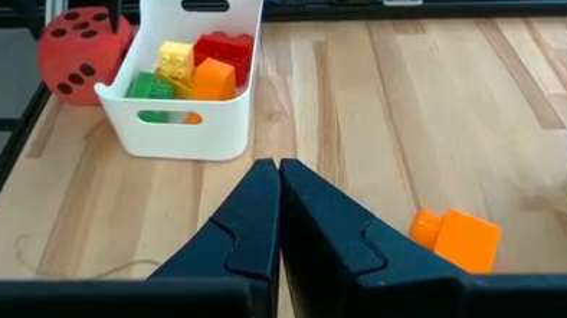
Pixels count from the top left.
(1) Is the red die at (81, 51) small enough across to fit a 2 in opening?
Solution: No.
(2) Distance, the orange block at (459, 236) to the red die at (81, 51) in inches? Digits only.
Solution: 14.7
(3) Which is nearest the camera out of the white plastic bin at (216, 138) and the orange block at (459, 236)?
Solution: orange block
